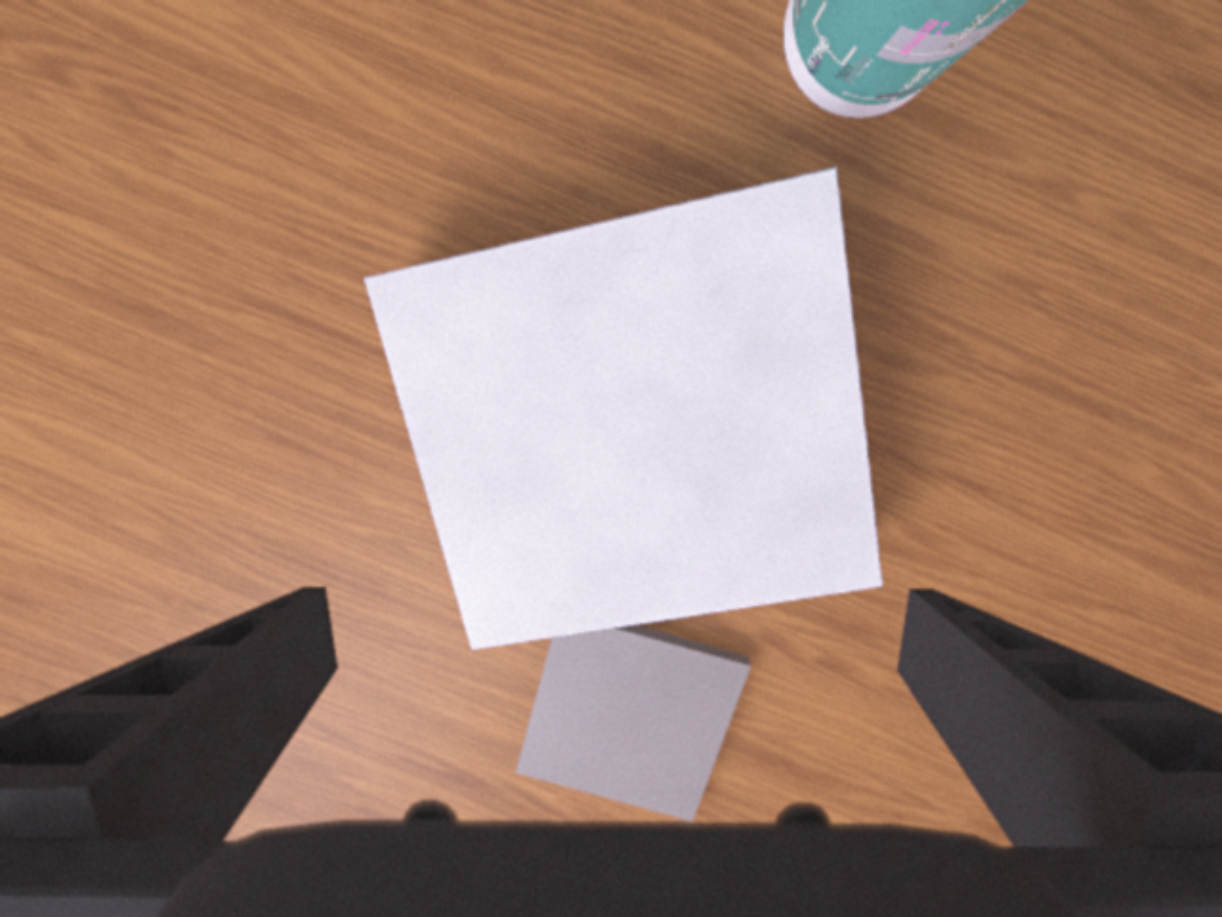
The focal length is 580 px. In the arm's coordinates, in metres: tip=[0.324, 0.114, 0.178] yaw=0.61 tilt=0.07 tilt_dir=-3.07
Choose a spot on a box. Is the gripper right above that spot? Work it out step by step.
Box: pixel (640, 413)
Spot straight below the gripper: (635, 453)
Offset right in the picture: about 0.003 m
Offset up in the picture: about 0.018 m
Picture right, in the arm's axes = (cos(yaw), sin(yaw)) = (cos(0.61), sin(0.61)) = (0.820, 0.573)
Picture up, in the arm's axes = (-sin(yaw), cos(yaw)) = (-0.573, 0.820)
Move = offset right * picture right + offset up * picture up = 0.003 * (0.820, 0.573) + 0.018 * (-0.573, 0.820) = (-0.008, 0.016) m
New position = tip + move = (0.324, 0.114) + (-0.008, 0.016) = (0.316, 0.130) m
Length of the move = sqrt((-0.008)^2 + 0.016^2) = 0.018 m
Lined up (within 0.02 m)? 0.018 < 0.02, so yes
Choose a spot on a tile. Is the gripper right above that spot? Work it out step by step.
Tile: pixel (632, 715)
Spot straight below the gripper: (635, 453)
Offset right in the picture: about -0.001 m
Offset up in the picture: about -0.155 m
Picture right, in the arm's axes = (cos(yaw), sin(yaw)) = (cos(0.61), sin(0.61)) = (0.820, 0.573)
Picture up, in the arm's axes = (-sin(yaw), cos(yaw)) = (-0.573, 0.820)
Move = offset right * picture right + offset up * picture up = -0.001 * (0.820, 0.573) + (-0.155) * (-0.573, 0.820) = (0.088, -0.128) m
New position = tip + move = (0.324, 0.114) + (0.088, -0.128) = (0.412, -0.014) m
Length of the move = sqrt(0.088^2 + (-0.128)^2) = 0.155 m
Lined up (within 0.02 m)? 0.155 >= 0.02, so no
